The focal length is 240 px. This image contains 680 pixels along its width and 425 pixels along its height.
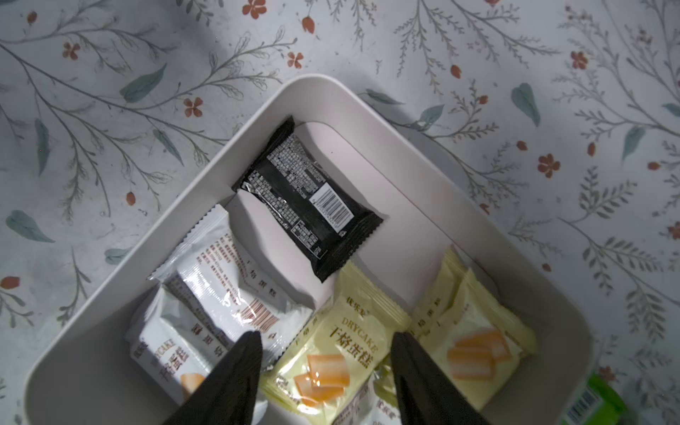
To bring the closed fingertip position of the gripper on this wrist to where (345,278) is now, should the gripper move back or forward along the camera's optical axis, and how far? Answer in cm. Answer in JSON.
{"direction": "forward", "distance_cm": 5.2}

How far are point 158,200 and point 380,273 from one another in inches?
6.08

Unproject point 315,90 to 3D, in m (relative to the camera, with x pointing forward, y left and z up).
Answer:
(0.121, 0.007, 0.056)

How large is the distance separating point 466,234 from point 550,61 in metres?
0.153

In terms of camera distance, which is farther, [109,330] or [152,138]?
[152,138]

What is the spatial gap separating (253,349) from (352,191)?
106 millimetres

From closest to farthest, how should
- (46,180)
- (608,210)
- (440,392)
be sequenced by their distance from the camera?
1. (440,392)
2. (46,180)
3. (608,210)

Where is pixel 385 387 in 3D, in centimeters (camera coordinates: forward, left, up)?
(13.6, -3.2, -9.6)

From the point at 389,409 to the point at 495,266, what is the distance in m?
0.101

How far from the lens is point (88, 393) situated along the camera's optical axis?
0.362 ft

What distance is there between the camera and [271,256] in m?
0.158

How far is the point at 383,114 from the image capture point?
0.171 metres

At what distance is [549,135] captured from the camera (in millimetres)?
178

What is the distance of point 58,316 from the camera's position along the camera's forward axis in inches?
5.87

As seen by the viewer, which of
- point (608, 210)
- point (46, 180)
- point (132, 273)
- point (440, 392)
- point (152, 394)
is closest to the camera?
point (440, 392)

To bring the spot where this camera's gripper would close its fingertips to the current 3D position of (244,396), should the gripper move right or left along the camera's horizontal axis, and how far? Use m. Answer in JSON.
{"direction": "left", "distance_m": 0.029}

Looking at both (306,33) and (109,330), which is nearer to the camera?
(109,330)

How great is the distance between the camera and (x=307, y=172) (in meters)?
0.142

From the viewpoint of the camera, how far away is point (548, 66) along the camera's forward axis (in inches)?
7.16

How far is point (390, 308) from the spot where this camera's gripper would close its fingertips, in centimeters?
6.5

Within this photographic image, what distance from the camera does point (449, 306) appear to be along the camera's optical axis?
0.139 metres

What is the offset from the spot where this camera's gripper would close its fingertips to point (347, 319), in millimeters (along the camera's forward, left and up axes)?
(47, -10, -12)

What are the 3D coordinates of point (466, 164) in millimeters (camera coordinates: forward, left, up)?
(172, -99, 30)

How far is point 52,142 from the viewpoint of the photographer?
0.155 m

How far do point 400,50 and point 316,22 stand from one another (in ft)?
0.210

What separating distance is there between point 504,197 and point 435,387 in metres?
0.155

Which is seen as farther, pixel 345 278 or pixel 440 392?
pixel 345 278
